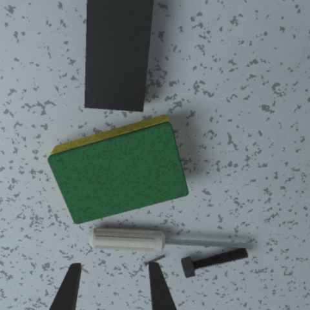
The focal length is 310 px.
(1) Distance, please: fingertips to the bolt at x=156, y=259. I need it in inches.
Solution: 6.3
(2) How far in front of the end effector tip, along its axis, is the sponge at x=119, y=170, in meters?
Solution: 0.097
